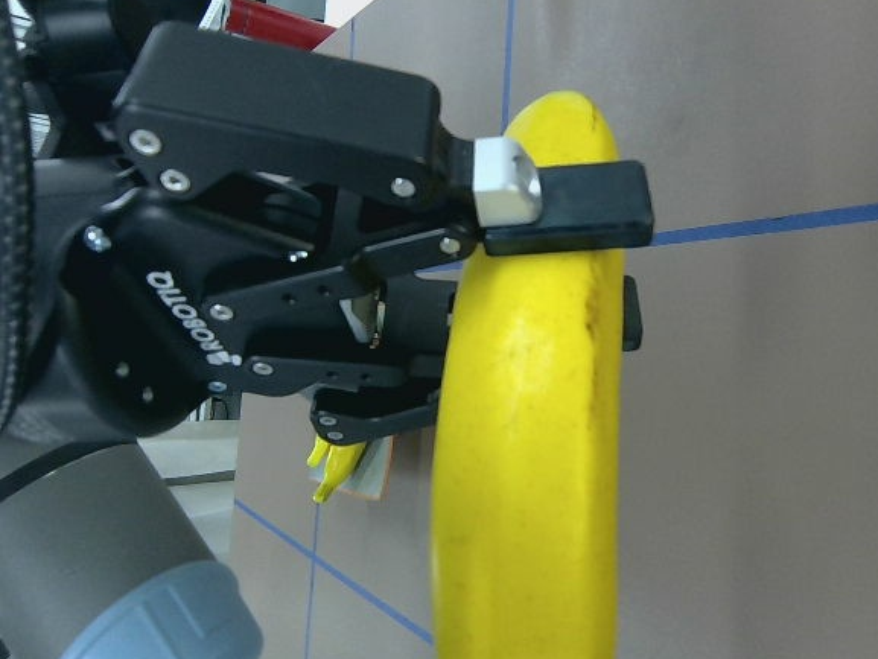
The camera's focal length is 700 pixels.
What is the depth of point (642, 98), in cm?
56.3
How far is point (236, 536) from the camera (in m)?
1.294
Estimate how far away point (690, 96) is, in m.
0.524
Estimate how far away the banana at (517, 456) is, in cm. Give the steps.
Real size ≈ 3.9 cm
Edge pixels: (436, 455), (617, 459)
Size in pixels = √((617 − 436)² + (459 − 455)²) = 181 px
Depth = focal length × real size / size in pixels = 700 × 3.9 / 181 = 15.1 cm
